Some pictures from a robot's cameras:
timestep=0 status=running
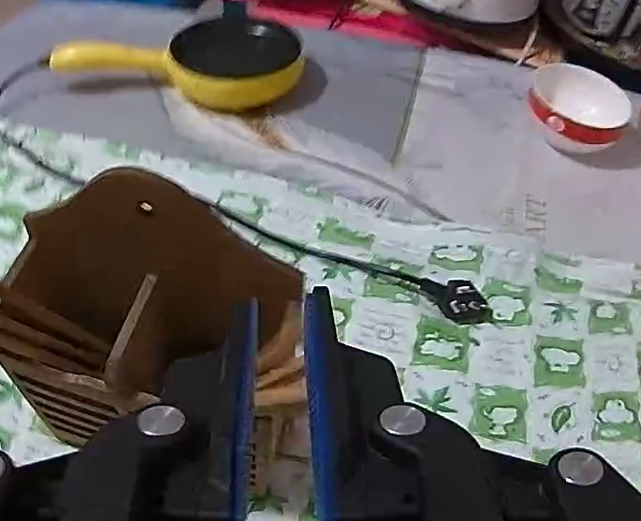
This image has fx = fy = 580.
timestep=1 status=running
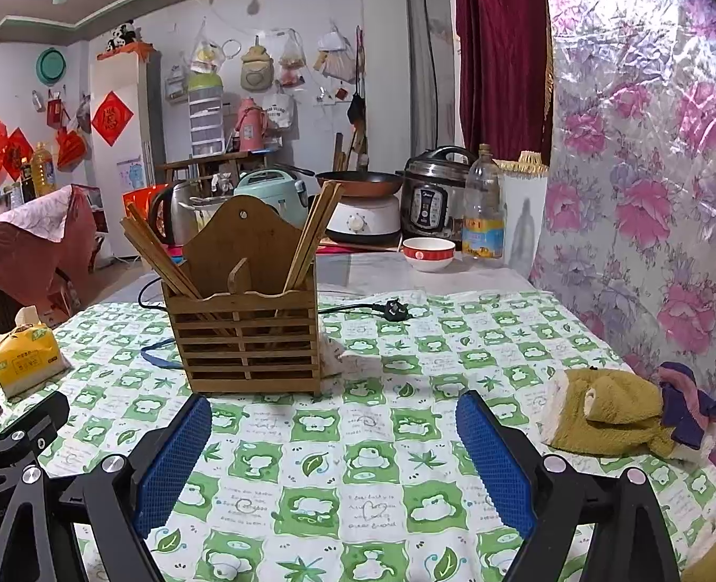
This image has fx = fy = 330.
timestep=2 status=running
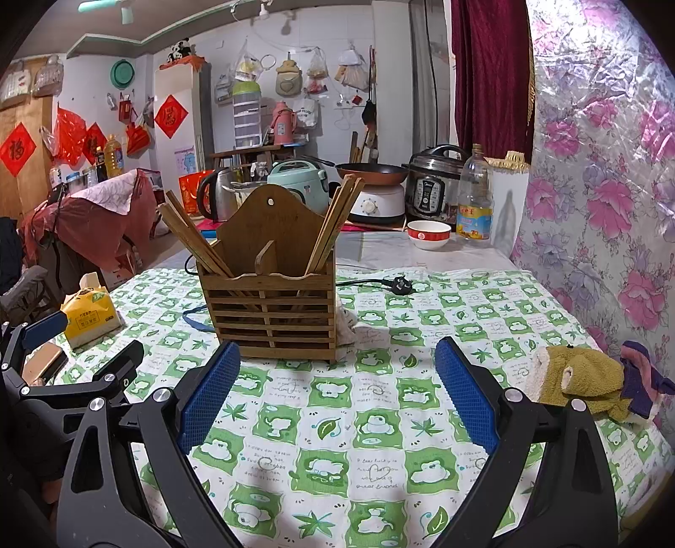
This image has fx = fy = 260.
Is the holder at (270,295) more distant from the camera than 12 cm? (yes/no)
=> Yes.
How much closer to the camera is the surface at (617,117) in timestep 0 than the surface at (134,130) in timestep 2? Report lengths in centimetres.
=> 129.1
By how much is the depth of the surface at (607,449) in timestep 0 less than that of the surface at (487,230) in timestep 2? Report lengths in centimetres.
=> 27.8
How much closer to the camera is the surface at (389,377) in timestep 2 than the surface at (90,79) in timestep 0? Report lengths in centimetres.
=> 34.1
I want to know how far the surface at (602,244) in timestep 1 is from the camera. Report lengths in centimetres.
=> 46.3
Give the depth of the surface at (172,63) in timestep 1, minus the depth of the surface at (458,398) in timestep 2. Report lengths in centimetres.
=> 171.8
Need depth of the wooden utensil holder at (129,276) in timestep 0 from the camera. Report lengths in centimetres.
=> 27.4
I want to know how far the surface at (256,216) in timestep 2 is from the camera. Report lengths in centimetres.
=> 28.2
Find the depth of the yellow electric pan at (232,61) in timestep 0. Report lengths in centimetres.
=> 57.6
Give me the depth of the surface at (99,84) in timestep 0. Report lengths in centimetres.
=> 60.1
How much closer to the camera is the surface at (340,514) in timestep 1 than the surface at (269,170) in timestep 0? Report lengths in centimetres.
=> 34.3
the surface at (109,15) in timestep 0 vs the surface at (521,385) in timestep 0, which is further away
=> surface at (109,15) in timestep 0
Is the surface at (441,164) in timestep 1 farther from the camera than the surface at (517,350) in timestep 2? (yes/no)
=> Yes.
